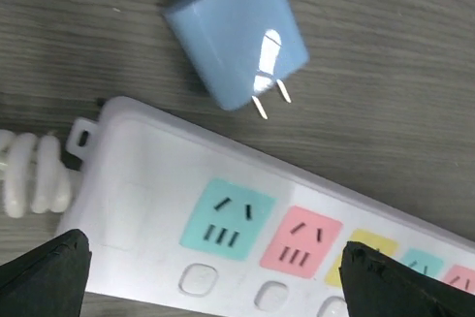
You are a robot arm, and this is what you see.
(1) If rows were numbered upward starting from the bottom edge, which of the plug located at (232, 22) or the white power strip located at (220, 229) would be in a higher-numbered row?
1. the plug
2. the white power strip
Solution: 1
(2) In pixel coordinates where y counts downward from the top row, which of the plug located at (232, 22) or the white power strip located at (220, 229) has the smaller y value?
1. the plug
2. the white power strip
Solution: 1
